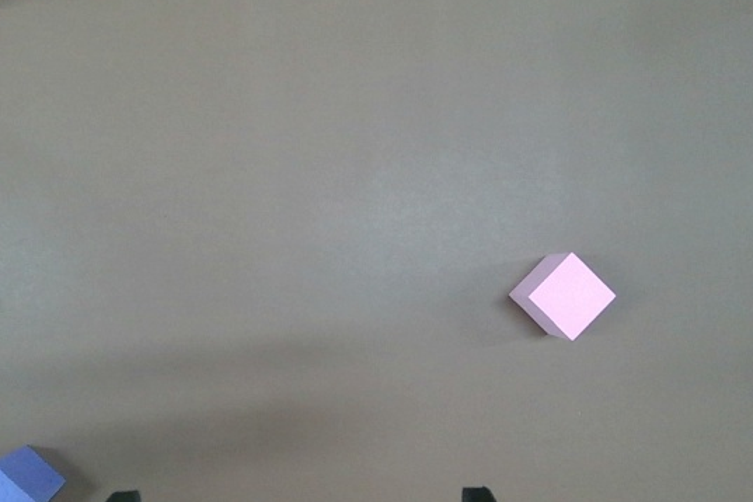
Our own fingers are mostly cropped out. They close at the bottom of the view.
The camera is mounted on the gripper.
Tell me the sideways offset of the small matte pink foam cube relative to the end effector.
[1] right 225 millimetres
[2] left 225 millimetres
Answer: [1] right 225 millimetres
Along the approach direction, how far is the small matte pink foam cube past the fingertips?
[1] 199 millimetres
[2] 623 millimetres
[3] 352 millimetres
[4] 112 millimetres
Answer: [3] 352 millimetres
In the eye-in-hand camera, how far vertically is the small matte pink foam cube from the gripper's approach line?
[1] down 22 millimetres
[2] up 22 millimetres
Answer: [2] up 22 millimetres
